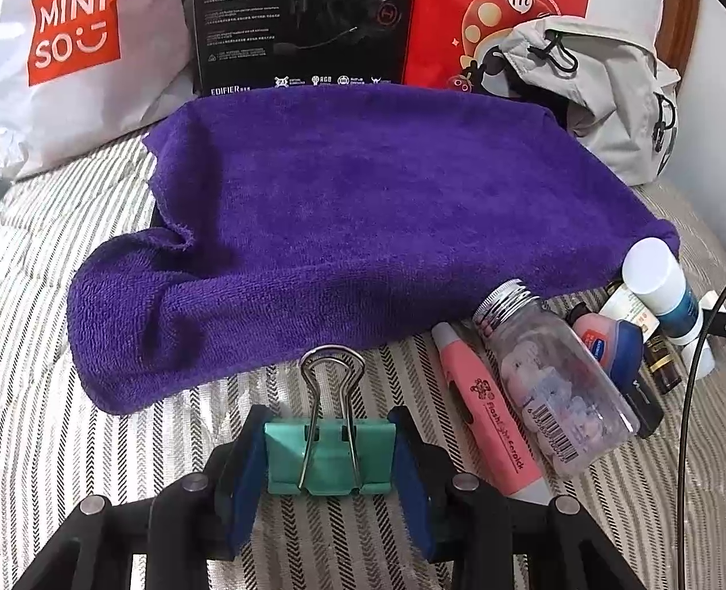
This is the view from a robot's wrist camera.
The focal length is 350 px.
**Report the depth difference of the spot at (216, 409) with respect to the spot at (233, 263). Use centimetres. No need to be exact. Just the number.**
-4

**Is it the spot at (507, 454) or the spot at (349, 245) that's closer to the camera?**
spot at (507, 454)

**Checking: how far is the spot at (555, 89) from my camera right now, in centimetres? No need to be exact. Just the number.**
27

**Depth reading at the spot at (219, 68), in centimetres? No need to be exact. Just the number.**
27

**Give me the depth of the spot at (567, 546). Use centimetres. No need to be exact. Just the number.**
5

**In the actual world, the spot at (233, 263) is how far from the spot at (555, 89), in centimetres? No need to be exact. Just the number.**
33

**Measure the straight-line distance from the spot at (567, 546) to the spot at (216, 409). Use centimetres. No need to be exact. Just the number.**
12

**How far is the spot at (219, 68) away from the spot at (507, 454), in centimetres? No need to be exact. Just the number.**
38

